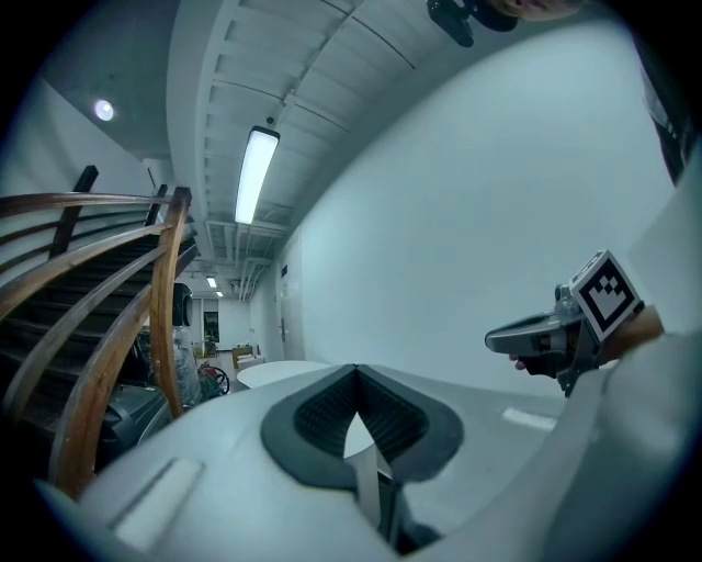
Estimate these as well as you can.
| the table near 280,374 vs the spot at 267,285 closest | the table near 280,374 |
